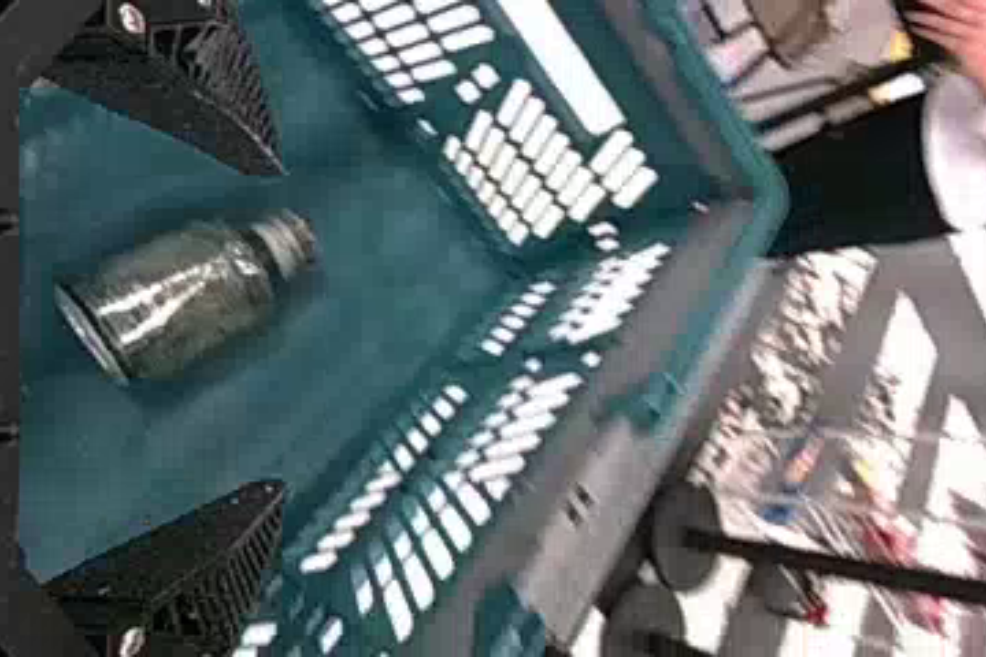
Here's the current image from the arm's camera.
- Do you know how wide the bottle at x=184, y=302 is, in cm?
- 6.2 centimetres.
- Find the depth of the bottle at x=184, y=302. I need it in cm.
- 30.8 centimetres.
